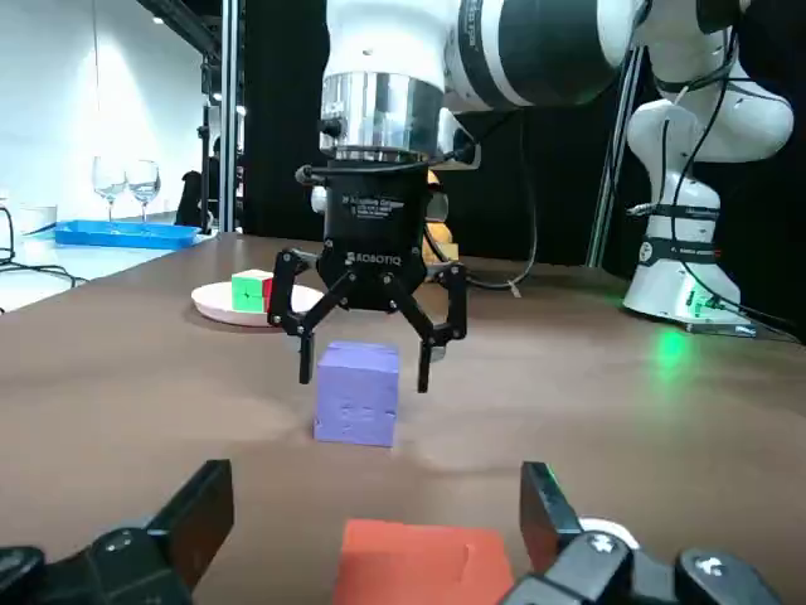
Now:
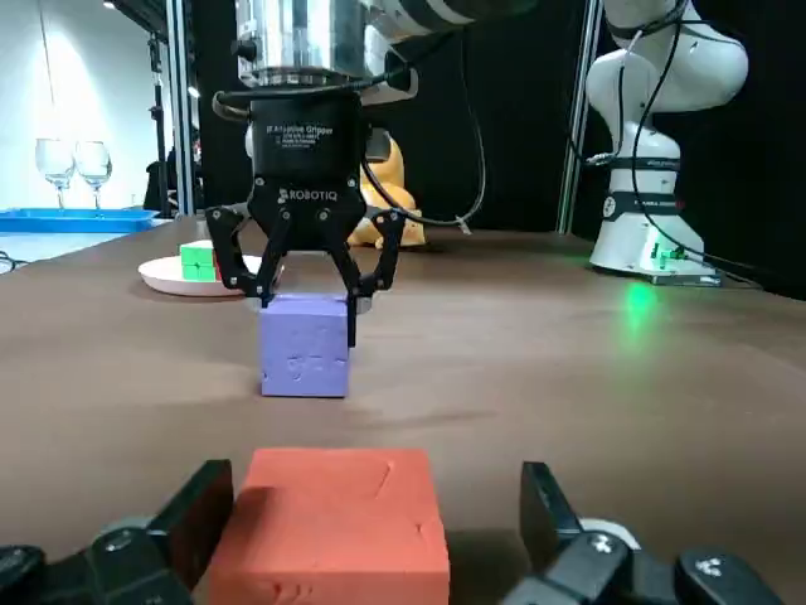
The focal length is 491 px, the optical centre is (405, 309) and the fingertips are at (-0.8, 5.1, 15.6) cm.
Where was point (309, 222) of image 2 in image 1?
[376, 282]
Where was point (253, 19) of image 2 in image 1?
[340, 101]
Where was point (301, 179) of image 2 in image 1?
[369, 245]
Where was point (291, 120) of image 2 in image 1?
[366, 193]
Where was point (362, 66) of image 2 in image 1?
[434, 146]
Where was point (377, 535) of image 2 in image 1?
out of view
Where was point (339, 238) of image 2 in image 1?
[403, 298]
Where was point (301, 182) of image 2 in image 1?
[369, 247]
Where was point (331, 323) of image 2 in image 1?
[383, 378]
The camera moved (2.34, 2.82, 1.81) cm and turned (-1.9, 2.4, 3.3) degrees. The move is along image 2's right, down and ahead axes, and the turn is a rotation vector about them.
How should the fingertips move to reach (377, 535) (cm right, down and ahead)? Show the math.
Match in image 1: out of view, so can't triangulate
Depth by eye ≈ 13.8 cm
Right of the camera = (x - centre x) · depth / focal length = (377 - 405) · 13.8 / 491 = -0.8 cm
Down from the camera = (y - centre y) · depth / focal length = (535 - 309) · 13.8 / 491 = 6.4 cm
Offset = (right, down, depth) - fingertips = (-0.8, 6.4, 13.8) - (-0.8, 5.1, 15.6) = (0.0, 1.3, -1.8) cm
If I closed now, would that point be between the fingertips? maybe
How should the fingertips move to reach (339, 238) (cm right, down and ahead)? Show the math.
Match in image 1: (403, 298)
Lens distortion: small
Corrected for the turn = (403, 298) rotated by (1.9, -2.4, -3.3) degrees = (381, 282)
Parallax in y = 282 - 238 = 44 px
Pixels from centre = 282 - 309 = -27 px
Depth = (focal length · move down - pixels from centre · move ahead) / parallax = (491 · 2.82 - (-27) · 1.81) / 44 = (1384.62 - (-48.87)) / 44 = 1433.49 / 44 = 32.6 cm
Right of the camera = (x - centre x) · depth / focal length = (339 - 405) · 32.6 / 491 = -4.4 cm
Down from the camera = (y - centre y) · depth / focal length = (238 - 309) · 32.6 / 491 = -4.7 cm
Offset = (right, down, depth) - fingertips = (-4.4, -4.7, 32.6) - (-0.8, 5.1, 15.6) = (-3.6, -9.8, 17.0) cm
If I closed now, would that point be between the fingertips? no
